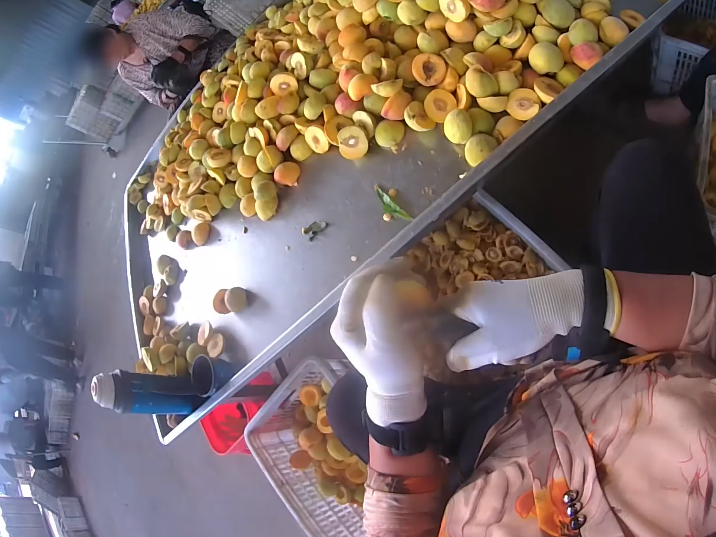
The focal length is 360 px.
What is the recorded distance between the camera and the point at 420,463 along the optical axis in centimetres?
31.7

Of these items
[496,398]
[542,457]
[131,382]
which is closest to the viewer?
[542,457]

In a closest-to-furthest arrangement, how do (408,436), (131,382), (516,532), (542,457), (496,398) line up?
(516,532)
(542,457)
(408,436)
(496,398)
(131,382)

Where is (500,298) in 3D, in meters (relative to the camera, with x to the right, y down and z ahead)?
(0.116, 0.025, 0.279)

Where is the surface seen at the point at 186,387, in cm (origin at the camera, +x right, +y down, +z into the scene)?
(-39.5, 27.3, 73.6)

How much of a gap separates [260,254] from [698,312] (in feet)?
2.557

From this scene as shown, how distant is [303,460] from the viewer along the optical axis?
2.936 ft

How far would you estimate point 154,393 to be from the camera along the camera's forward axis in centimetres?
66.3

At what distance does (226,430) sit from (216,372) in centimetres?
45.7

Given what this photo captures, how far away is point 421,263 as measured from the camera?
2.592 ft

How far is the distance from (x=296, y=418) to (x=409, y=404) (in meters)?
0.731

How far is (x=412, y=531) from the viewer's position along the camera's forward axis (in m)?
0.289

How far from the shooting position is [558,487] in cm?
20.0

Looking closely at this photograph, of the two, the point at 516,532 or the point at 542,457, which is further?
the point at 542,457

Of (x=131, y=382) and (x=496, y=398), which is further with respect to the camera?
(x=131, y=382)

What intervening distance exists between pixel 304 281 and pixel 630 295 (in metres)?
0.573

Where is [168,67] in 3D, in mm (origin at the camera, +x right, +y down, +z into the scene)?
(-799, -814, 1183)

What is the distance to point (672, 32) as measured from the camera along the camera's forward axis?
0.590m

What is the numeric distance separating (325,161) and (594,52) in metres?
0.573

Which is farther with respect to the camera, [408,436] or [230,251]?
[230,251]

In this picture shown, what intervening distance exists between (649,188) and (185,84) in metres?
1.623

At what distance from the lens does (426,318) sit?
0.299 m

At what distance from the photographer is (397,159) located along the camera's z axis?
25.43 inches
